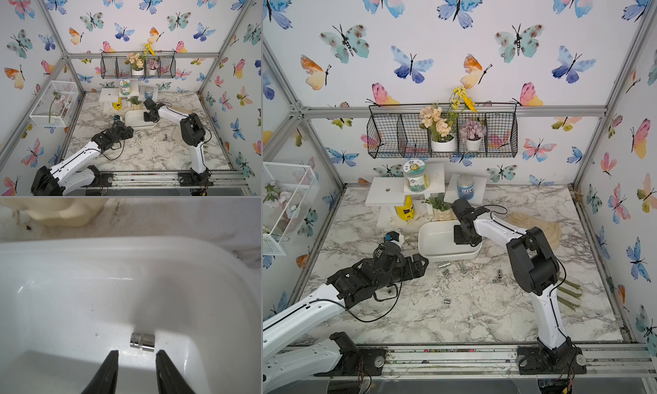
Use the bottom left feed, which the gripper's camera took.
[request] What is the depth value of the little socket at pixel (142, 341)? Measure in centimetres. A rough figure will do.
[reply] roughly 12 centimetres
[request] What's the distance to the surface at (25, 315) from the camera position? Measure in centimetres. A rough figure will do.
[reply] roughly 15 centimetres
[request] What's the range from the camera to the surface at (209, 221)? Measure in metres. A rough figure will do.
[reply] roughly 0.09 metres
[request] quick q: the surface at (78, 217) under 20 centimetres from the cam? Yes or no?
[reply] yes
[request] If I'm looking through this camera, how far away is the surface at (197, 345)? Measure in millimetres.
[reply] roughly 115 millimetres
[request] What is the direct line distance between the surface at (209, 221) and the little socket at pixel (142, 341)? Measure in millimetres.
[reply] roughly 119 millimetres
